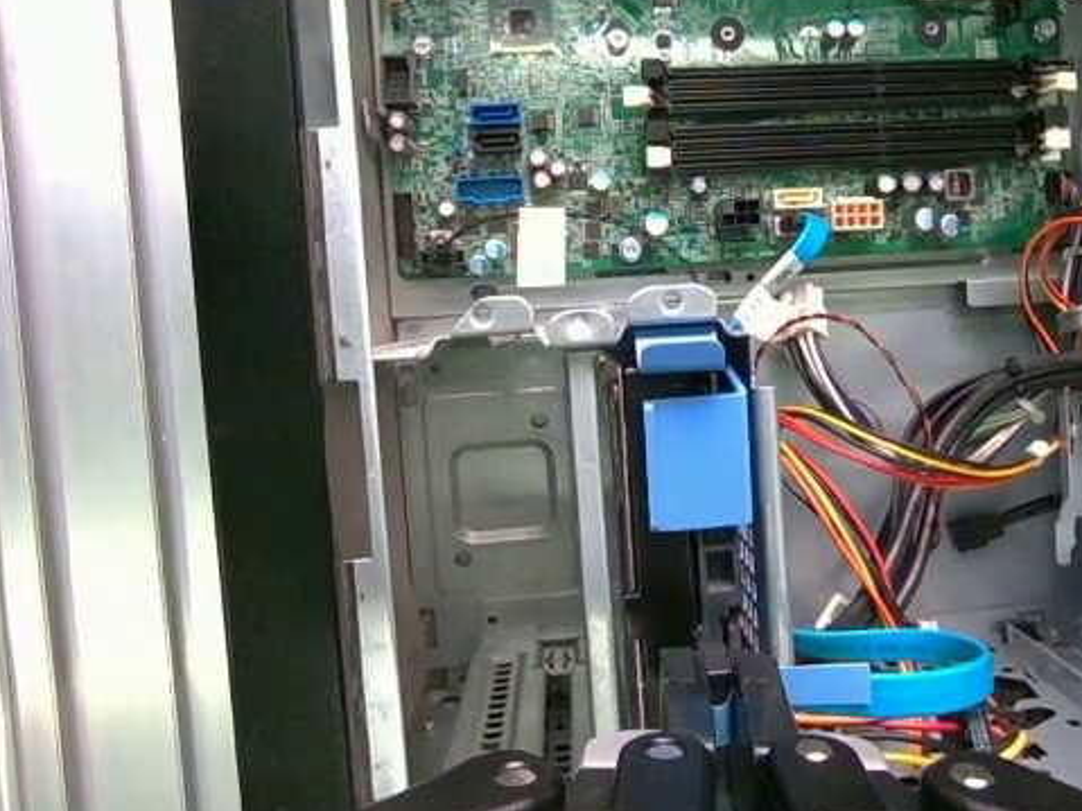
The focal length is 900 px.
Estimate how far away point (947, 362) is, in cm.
33.9
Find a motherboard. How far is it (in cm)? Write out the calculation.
Position in the image: (651, 28)
Edges: (379, 41), (1058, 8)
Size in pixels = √((1058 - 379)² + (41 - 8)²) = 680 px
True size ≈ 24.3 cm
Depth = focal length · true size / size in pixels = 900 · 24.3 / 680 = 32.2 cm
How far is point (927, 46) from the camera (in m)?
0.321
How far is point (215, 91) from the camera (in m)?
0.148
